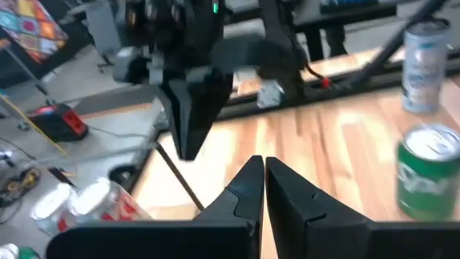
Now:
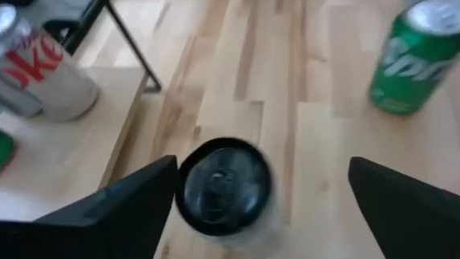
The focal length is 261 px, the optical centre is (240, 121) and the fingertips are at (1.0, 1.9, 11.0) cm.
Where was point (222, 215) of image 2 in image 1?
out of view
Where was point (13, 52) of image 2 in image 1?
[106, 214]
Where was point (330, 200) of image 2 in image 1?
out of view
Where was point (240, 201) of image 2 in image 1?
out of view
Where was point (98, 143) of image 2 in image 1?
out of view
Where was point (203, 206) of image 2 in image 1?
out of view
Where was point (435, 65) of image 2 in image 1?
[444, 182]
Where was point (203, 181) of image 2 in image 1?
out of view
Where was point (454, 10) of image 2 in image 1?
[444, 137]
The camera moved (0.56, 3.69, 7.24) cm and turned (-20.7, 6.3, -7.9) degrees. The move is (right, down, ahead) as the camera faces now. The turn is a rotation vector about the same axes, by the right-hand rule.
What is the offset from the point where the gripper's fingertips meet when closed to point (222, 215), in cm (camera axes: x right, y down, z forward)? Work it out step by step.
Same point in image 1: out of view, so can't triangulate
Estimated depth: about 13.1 cm
Right of the camera = (x - centre x) * depth / focal length = (222 - 240) * 13.1 / 261 = -0.9 cm
Down from the camera = (y - centre y) * depth / focal length = (215 - 121) * 13.1 / 261 = 4.7 cm
From the fingertips = (right, down, depth) - fingertips = (-0.9, 4.7, 13.1) - (1.0, 1.9, 11.0) = (-1.9, 2.8, 2.1) cm
Between the fingers? no
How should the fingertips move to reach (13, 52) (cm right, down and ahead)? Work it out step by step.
Same point in image 1: (106, 214)
Lens distortion: small
Corrected for the turn = (106, 214) rotated by (20.7, -6.3, 7.9) degrees = (70, 98)
Shift in x = 70 - 13 = 57 px
Pixels from centre = 70 - 240 = -170 px
Depth = (focal length * move right - pixels from centre * move ahead) / shift = (261 * 0.56 - (-170) * 7.24) / 57 = (146.16 - (-1230.8)) / 57 = 1376.96 / 57 = 24.2 cm
Right of the camera: about -21.4 cm
Down from the camera: about -6.5 cm
From the fingertips = (right, down, depth) - fingertips = (-21.4, -6.5, 24.2) - (1.0, 1.9, 11.0) = (-22.4, -8.4, 13.2) cm
Between the fingers? no
